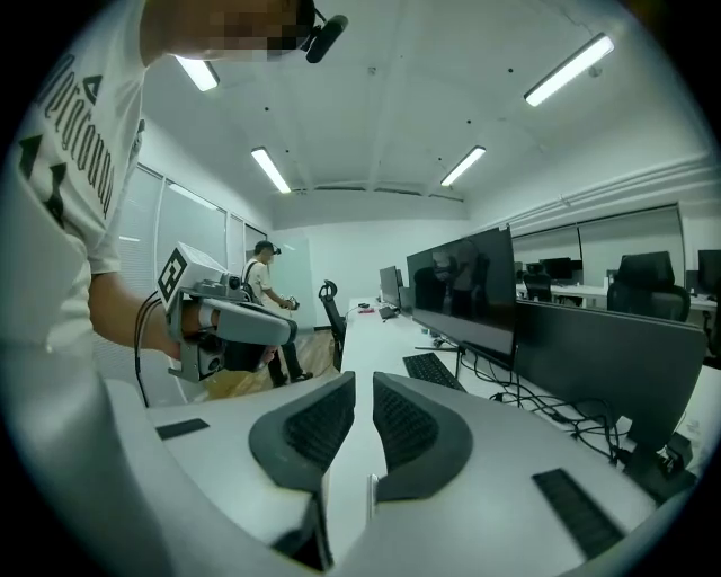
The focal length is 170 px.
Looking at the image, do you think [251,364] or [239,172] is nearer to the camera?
[251,364]

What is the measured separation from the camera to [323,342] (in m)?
3.20

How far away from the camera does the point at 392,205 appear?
399.3 cm

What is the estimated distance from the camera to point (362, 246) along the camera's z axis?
3.87 metres

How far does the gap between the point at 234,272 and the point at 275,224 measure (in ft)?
6.26

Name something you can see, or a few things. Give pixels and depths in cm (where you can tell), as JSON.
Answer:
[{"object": "standing person", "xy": [264, 276]}, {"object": "black chair", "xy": [332, 310], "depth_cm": 141.7}]

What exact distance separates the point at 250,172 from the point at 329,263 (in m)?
2.54

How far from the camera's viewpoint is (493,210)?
125.72 inches

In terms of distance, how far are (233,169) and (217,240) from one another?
1.38 m

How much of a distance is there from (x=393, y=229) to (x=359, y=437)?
411.6cm

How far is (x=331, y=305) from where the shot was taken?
4.663ft

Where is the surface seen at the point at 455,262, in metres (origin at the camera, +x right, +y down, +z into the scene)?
(0.303, -0.090, 0.516)

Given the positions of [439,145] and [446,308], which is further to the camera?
[439,145]

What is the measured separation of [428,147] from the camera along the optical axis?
252.4 centimetres

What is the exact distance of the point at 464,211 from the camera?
4.18m

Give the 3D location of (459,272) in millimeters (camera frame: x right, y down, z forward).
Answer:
(310, -55, 508)

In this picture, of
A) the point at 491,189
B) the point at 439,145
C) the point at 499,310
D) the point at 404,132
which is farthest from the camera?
the point at 491,189

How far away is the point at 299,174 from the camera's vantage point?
129.08 inches
